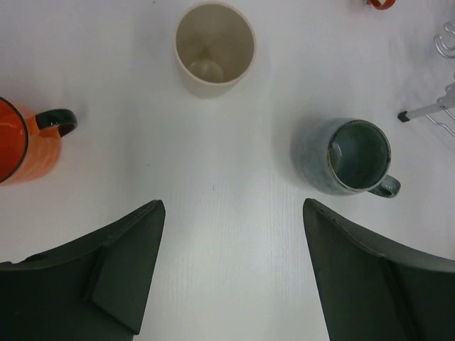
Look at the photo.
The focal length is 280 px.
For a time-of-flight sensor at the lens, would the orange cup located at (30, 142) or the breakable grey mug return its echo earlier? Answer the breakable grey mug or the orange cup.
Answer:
the orange cup
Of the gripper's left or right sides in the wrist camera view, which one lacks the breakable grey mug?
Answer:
left
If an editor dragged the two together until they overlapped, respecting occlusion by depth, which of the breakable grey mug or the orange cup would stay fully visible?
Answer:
the orange cup
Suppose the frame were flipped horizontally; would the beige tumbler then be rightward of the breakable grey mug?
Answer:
yes
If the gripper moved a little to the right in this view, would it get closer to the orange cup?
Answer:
no
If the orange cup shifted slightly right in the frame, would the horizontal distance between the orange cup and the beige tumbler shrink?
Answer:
yes
